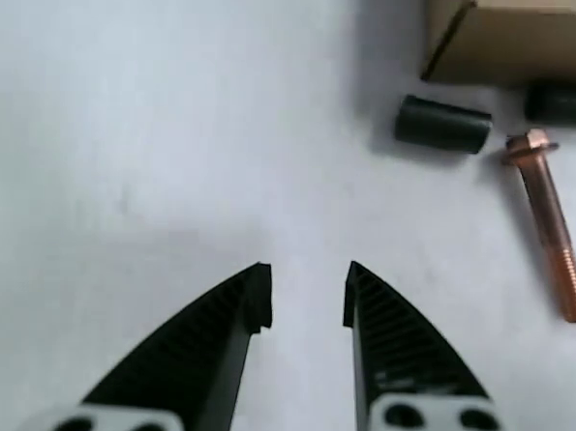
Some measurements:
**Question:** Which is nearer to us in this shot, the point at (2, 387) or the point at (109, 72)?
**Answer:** The point at (2, 387).

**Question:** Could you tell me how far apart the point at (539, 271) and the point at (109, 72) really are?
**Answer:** Around 201 mm.

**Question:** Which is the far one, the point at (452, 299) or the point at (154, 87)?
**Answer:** The point at (154, 87).

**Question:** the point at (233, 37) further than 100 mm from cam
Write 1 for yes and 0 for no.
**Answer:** 1

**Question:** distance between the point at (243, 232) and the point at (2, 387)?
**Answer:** Around 106 mm.

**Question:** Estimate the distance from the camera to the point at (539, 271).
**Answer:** Around 172 mm.

